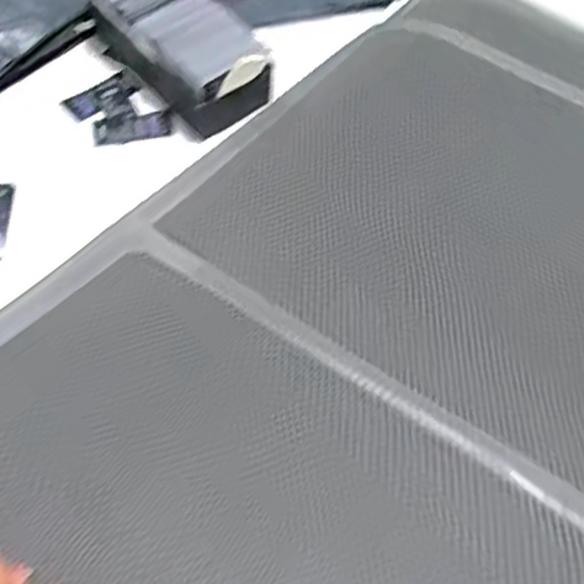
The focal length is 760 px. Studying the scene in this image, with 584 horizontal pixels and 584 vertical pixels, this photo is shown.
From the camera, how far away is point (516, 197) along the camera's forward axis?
2.471 feet

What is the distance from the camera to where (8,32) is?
0.854m

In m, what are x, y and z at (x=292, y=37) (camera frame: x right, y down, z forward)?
(0.001, -0.301, 0.887)

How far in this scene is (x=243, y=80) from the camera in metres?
0.797

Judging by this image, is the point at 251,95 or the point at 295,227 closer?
the point at 295,227

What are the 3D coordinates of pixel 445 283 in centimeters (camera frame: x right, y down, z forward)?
(15.5, -0.8, 76.7)

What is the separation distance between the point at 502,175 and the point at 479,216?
0.045 m

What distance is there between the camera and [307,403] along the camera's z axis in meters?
0.661

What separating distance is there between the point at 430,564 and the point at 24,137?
0.600m

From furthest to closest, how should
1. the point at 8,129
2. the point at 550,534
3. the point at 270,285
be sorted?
the point at 8,129 → the point at 270,285 → the point at 550,534

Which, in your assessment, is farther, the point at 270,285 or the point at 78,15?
the point at 78,15

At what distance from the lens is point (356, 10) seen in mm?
979

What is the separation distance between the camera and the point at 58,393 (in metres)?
0.597

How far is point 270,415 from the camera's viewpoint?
65.7 cm

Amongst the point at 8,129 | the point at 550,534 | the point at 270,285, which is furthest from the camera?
the point at 8,129

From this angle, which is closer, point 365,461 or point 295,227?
point 365,461

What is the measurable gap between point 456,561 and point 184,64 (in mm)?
559

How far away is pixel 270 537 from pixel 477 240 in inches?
13.79

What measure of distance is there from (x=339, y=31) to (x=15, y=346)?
559mm

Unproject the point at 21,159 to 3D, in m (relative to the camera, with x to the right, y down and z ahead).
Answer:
(-0.291, -0.142, 0.805)

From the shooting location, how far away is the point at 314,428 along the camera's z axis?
0.665 metres

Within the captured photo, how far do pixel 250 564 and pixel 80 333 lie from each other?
250 mm

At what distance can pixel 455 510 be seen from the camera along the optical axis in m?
0.671
